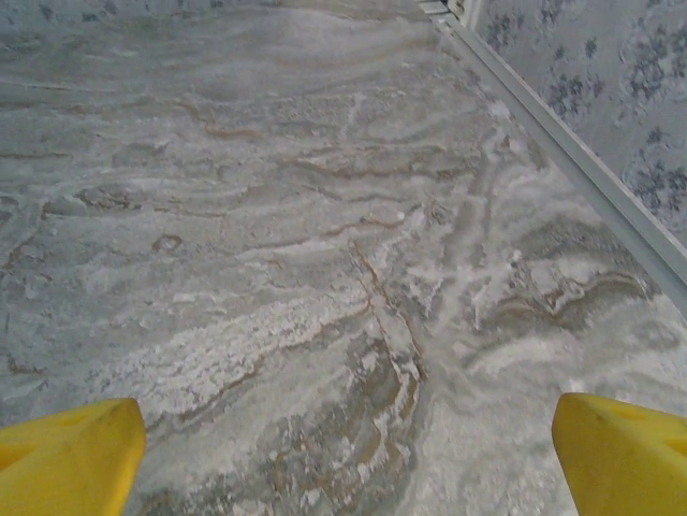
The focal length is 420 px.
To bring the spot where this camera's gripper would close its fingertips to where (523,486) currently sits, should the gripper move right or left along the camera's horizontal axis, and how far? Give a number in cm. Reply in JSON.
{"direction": "right", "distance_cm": 6.5}

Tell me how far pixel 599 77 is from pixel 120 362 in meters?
0.379

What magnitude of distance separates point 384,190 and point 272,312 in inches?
3.90

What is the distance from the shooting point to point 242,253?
8.53 inches

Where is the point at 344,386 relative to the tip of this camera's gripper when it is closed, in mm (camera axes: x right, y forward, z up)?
(-2, 83, -19)

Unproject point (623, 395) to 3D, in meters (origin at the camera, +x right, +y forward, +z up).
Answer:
(0.117, 0.175, -0.058)

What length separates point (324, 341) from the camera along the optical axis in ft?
0.619

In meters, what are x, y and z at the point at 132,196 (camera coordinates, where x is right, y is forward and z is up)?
(-0.122, 0.239, 0.035)

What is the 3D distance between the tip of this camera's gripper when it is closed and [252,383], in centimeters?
9.4

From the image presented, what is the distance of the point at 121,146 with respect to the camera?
0.864 feet

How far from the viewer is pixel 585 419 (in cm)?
8.3

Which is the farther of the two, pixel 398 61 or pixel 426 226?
pixel 398 61

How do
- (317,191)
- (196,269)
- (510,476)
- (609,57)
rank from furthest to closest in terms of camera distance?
(609,57) → (317,191) → (196,269) → (510,476)

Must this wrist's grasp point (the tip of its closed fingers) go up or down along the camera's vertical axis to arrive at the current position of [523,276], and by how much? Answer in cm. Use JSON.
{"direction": "up", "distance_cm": 2.6}

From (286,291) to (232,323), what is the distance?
2.9 cm

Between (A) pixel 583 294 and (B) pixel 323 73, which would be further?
(B) pixel 323 73

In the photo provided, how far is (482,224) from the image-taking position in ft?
0.760

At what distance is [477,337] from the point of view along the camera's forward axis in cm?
19.2

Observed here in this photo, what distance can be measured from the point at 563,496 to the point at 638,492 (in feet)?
0.337

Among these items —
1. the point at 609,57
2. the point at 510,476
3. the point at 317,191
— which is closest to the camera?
the point at 510,476

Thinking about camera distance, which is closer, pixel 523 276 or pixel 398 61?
pixel 523 276

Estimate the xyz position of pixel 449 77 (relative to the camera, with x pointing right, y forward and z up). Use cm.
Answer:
(7.9, 31.7, 13.6)

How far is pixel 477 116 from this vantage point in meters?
0.290

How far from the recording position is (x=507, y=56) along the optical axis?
0.424m

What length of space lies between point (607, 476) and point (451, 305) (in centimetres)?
12.5

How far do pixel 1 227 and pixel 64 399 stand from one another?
0.375 feet

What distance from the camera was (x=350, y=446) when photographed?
0.533 feet
